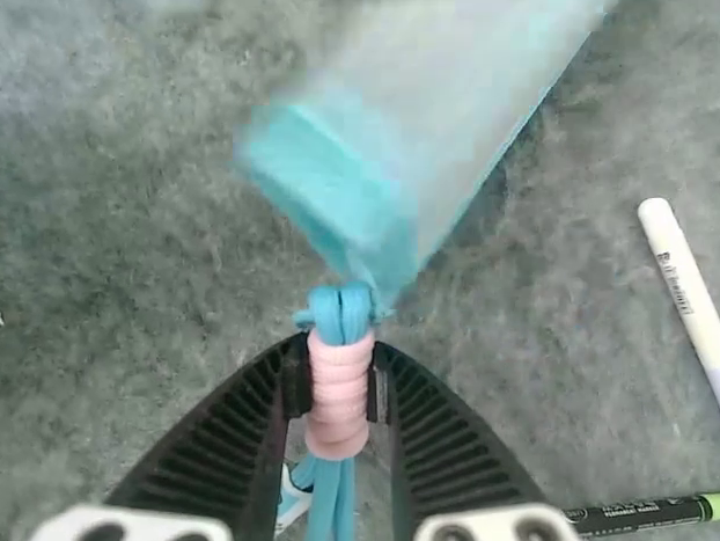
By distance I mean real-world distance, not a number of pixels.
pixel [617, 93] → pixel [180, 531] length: 21.7 centimeters
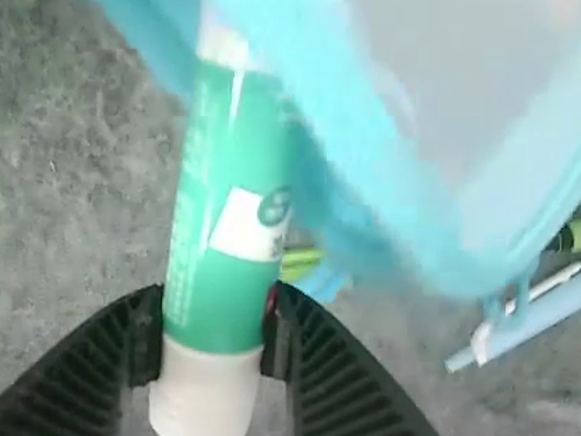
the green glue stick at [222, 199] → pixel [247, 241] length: 0.9 centimeters
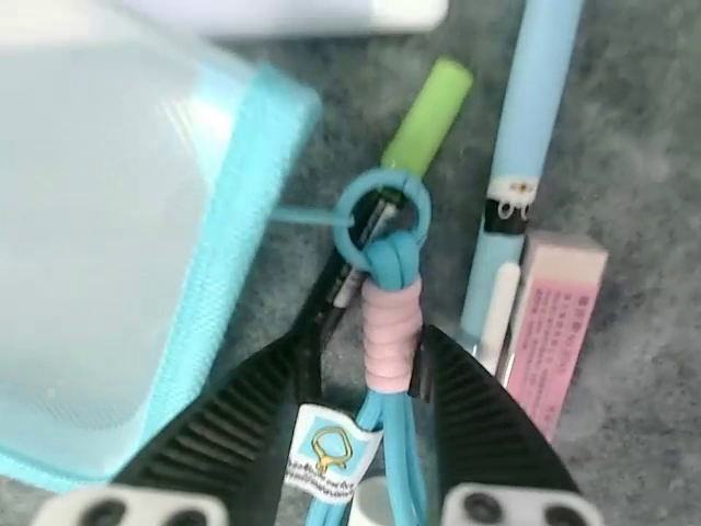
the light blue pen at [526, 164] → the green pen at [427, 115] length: 2.5 centimeters
